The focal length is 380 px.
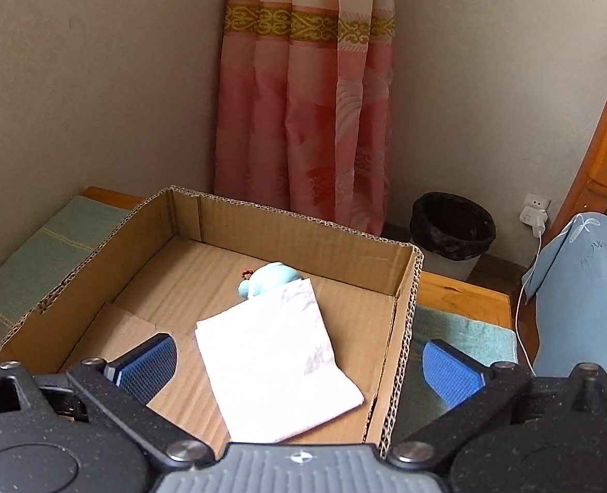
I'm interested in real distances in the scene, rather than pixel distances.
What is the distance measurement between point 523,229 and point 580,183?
30.6cm

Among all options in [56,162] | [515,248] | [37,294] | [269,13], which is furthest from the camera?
[515,248]

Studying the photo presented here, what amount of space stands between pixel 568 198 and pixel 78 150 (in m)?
1.152

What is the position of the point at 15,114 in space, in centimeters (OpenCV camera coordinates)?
(-32.1, -14.9, 32.2)

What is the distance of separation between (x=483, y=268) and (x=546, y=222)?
26.5 centimetres

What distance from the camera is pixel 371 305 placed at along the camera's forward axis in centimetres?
35.0

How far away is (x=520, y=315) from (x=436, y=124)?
0.611 meters

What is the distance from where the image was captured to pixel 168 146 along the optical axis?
655 millimetres

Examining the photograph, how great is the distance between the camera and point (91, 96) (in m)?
0.432

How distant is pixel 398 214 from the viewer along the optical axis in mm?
1220

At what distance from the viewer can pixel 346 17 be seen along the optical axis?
24.20 inches

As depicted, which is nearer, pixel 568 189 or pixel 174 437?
pixel 174 437

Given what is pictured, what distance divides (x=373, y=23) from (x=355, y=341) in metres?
0.667

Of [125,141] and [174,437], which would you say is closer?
[174,437]

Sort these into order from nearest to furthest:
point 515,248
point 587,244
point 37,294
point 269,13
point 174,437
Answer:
1. point 174,437
2. point 37,294
3. point 269,13
4. point 587,244
5. point 515,248

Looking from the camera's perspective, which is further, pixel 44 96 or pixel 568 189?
pixel 568 189

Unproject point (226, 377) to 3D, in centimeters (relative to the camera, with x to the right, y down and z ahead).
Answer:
(-5.6, 9.5, 26.3)

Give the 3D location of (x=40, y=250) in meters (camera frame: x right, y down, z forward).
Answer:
(-0.305, 0.004, 0.372)

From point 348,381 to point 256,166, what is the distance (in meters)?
0.604

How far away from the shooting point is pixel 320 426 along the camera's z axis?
0.248 metres

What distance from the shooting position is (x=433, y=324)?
1.141 ft

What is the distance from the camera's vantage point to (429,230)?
978mm

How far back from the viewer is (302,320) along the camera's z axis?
28.6 cm
